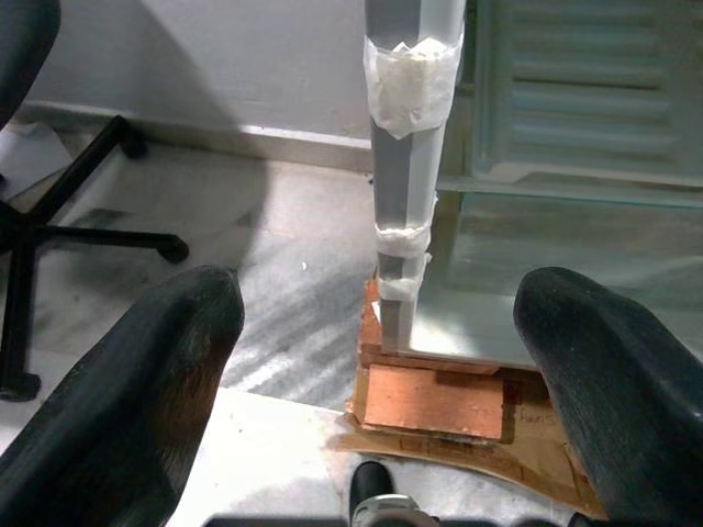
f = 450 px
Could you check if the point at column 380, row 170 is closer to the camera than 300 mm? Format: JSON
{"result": true}
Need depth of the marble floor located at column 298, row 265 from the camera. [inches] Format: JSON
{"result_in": 33.1}
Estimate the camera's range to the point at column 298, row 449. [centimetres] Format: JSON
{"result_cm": 70.3}
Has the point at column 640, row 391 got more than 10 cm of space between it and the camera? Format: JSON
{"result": false}
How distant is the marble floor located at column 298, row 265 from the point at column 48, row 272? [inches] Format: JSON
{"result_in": 19.6}
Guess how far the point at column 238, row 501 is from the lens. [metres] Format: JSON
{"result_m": 0.674}
